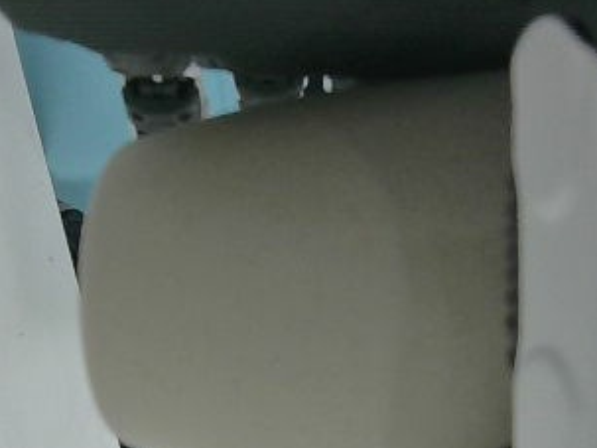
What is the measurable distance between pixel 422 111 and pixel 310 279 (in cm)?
2.6

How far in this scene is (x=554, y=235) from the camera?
0.085 meters

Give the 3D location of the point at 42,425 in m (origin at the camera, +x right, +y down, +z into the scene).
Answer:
(-0.126, 0.099, 0.439)

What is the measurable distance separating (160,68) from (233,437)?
0.196 feet

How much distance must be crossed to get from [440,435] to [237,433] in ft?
0.091

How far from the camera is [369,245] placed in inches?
4.43

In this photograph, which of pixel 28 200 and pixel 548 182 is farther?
pixel 28 200

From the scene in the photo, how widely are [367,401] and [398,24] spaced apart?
45 mm

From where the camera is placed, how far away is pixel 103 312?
0.128 metres

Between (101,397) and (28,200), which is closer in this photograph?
(101,397)

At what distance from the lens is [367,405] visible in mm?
113

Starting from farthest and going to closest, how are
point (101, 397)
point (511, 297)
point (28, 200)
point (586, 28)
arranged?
point (28, 200), point (101, 397), point (511, 297), point (586, 28)

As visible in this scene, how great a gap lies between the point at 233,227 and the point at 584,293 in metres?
0.051

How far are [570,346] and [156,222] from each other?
6.2 centimetres

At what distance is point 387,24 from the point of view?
10.0 cm

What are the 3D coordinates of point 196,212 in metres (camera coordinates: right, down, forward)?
(-0.014, -0.002, 0.123)

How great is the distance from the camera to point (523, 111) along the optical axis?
0.285ft

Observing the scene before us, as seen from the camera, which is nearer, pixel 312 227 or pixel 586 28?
pixel 586 28

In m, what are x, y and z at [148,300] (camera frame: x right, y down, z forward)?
(-0.021, 0.011, 0.125)

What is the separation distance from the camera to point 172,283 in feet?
0.403

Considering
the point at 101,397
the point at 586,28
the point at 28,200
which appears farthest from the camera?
the point at 28,200

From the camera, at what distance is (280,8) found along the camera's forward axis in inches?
3.87

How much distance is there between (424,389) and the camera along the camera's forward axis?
0.110 meters
